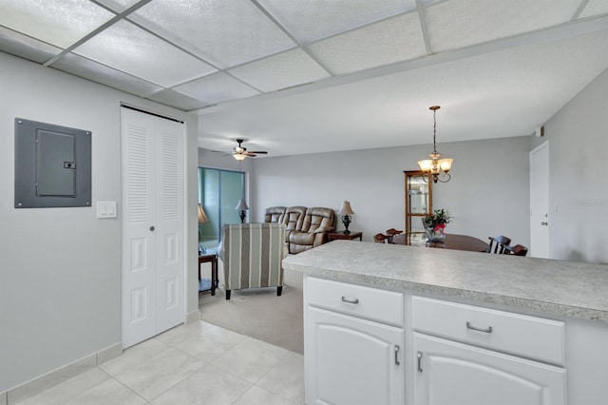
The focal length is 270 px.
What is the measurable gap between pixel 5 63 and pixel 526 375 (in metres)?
3.13

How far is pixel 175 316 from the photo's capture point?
8.72 feet

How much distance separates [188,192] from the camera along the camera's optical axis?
109 inches

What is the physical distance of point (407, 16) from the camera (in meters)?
1.42

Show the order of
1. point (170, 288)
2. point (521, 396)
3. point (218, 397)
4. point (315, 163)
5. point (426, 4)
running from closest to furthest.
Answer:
point (521, 396), point (426, 4), point (218, 397), point (170, 288), point (315, 163)

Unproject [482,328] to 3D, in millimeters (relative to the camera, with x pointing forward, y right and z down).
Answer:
(1062, 695, 491)

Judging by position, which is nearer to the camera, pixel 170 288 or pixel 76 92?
pixel 76 92

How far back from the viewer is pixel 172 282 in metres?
2.64

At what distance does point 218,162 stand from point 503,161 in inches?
231

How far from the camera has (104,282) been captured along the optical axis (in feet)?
7.06

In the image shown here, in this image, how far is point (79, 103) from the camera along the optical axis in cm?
201

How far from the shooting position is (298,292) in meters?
3.70

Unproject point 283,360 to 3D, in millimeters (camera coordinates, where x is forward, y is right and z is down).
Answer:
(2117, -159, 1230)

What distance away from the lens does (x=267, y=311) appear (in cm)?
307

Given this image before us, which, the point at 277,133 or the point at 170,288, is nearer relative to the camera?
the point at 170,288

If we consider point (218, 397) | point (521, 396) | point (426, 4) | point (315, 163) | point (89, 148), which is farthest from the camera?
point (315, 163)

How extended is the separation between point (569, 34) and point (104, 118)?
3.16 meters

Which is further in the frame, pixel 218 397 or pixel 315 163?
pixel 315 163

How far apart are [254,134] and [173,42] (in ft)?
9.80

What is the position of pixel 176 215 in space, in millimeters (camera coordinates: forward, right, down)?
(2678, -1257, 126)

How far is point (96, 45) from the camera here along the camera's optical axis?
162 cm

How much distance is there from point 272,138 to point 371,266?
3913 mm

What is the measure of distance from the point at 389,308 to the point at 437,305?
0.21 metres
